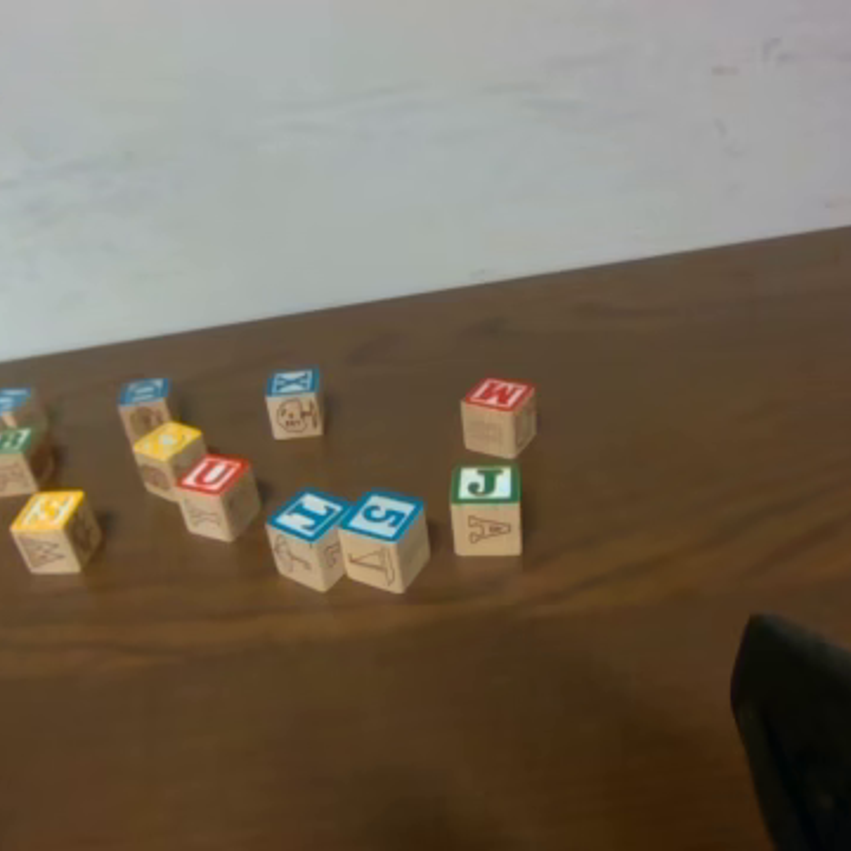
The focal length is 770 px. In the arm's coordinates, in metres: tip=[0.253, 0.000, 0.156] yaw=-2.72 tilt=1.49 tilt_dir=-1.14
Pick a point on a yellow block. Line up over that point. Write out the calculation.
Yellow block: at (53, 507)
Going straight down, the gripper lands: below the image
Offset right in the image ≈ -0.163 m
Offset up in the image ≈ 0.252 m
Image right, in the arm's axes = (cos(yaw), sin(yaw)) = (cos(-2.72), sin(-2.72)) = (-0.912, -0.409)
Image up, in the arm's axes = (-sin(yaw), cos(yaw)) = (0.409, -0.912)
Move = offset right * image right + offset up * image up = -0.163 * (-0.912, -0.409) + 0.252 * (0.409, -0.912) = (0.252, -0.163) m
New position = tip + move = (0.253, 0.000) + (0.252, -0.163) = (0.505, -0.163) m
Distance to move = sqrt(0.252^2 + (-0.163)^2) = 0.300 m
Lined up before the move (within 0.02 m)? 0.300 >= 0.02, so no
